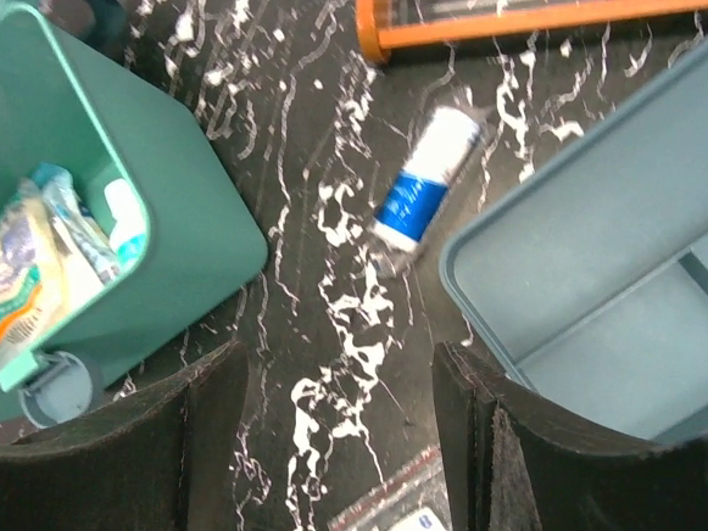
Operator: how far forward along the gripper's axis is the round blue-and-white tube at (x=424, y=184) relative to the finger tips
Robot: 13.8 cm.
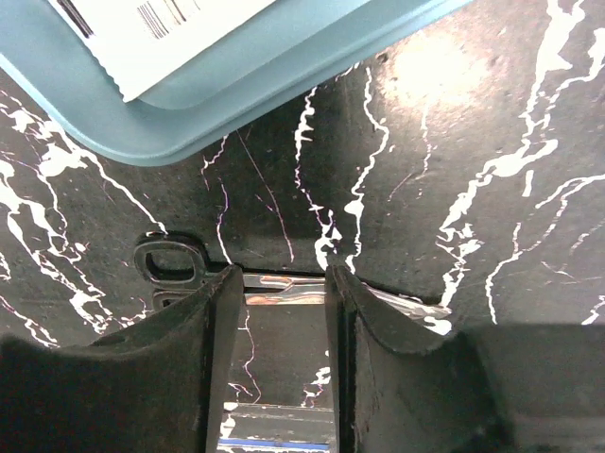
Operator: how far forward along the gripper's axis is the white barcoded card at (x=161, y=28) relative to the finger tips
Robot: 2.4 cm.
